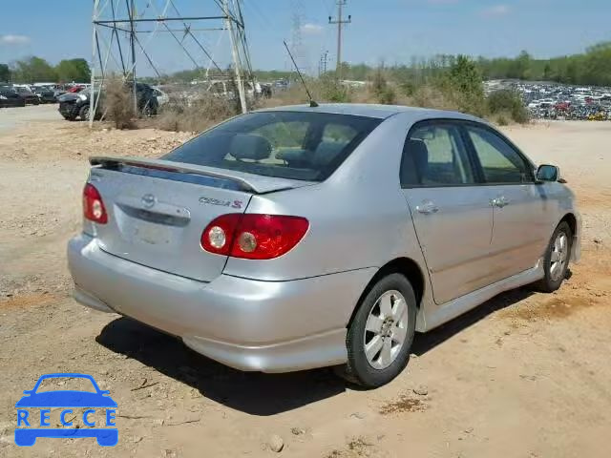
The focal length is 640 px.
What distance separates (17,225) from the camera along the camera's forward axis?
770cm

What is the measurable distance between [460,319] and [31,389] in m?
3.21

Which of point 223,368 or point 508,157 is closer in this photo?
point 223,368

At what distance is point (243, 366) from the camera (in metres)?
3.22

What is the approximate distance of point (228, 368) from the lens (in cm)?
406

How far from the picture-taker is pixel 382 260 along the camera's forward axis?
3.63m

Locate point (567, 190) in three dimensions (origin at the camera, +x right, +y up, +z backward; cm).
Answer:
(242, 36, -595)

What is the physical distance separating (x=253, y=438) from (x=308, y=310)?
2.33 feet

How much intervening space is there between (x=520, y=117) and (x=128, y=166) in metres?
36.7

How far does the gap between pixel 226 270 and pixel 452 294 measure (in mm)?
1845

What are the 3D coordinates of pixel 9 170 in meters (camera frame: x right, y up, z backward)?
(-5.92, 1.17, -12.88)

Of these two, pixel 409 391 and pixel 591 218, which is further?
pixel 591 218

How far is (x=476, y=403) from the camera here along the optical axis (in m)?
3.76

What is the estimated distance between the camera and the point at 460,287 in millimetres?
4473

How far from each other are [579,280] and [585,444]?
132 inches

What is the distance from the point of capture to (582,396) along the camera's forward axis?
388cm

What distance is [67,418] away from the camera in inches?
133

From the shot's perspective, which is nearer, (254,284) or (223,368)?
(254,284)

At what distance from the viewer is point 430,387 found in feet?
12.9

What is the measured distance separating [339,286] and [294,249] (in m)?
0.37

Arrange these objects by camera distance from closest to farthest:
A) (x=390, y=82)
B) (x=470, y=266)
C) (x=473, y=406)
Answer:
(x=473, y=406)
(x=470, y=266)
(x=390, y=82)

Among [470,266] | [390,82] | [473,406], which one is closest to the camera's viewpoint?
[473,406]

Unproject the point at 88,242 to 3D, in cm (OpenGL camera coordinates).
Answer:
(-132, -8, -391)
